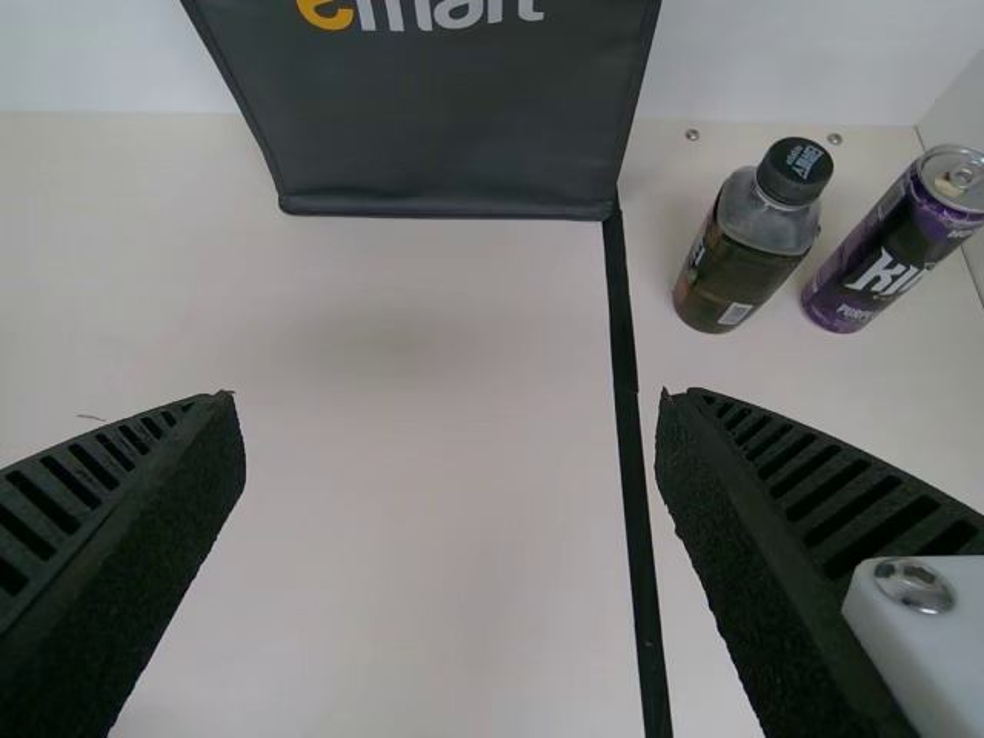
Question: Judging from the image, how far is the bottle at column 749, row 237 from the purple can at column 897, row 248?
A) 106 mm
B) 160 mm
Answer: A) 106 mm

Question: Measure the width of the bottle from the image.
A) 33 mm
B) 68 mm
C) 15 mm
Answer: B) 68 mm

